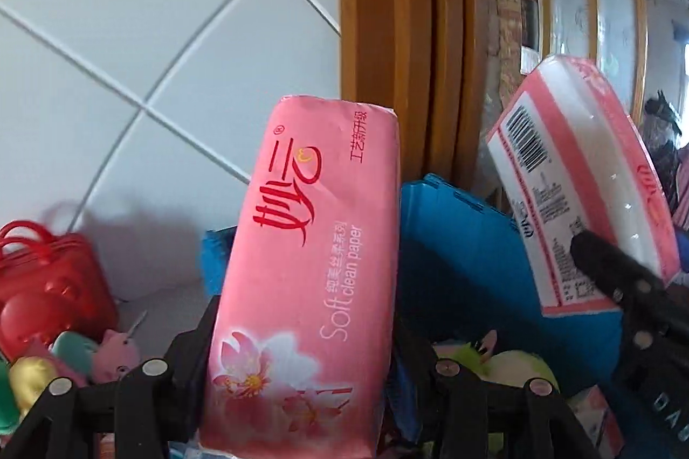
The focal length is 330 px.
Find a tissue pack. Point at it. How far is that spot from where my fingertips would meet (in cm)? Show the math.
Where the fingertips would meet: at (296, 306), depth: about 13.1 cm
Tissue pack: at (304, 286), depth: about 8.8 cm
Ahead = object depth - fingertip depth = 8.8 - 13.1 = -4.3 cm
Right of the fingertips: about 0.2 cm
Down from the fingertips: about -1.7 cm
Straight-line distance = sqrt(ahead^2 + right^2 + down^2) = sqrt((-4.3)^2 + 0.2^2 + (-1.7)^2) = 4.6 cm
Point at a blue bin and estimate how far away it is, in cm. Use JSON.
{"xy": [461, 265], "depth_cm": 45.2}
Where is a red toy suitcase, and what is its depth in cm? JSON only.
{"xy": [40, 281], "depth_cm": 44.2}
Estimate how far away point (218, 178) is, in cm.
74.1
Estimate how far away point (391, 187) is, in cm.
10.3
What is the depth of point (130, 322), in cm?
64.7
